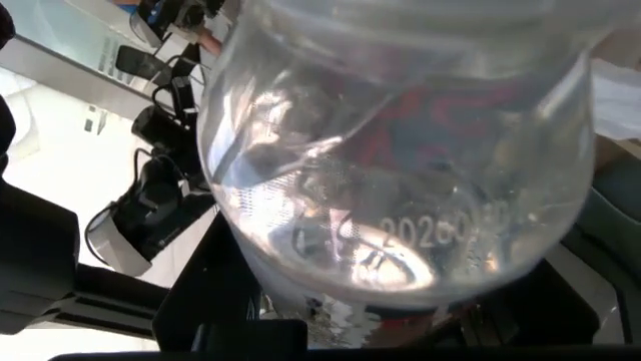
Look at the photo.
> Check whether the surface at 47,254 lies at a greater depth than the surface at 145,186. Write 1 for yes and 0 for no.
0
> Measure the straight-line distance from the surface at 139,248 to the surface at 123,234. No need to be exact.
32 millimetres
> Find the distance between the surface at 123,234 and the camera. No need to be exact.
500 millimetres
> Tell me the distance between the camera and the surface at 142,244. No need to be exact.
506 millimetres
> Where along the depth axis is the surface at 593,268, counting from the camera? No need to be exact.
930 millimetres
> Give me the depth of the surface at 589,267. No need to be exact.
926 millimetres
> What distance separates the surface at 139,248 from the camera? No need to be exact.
506 millimetres
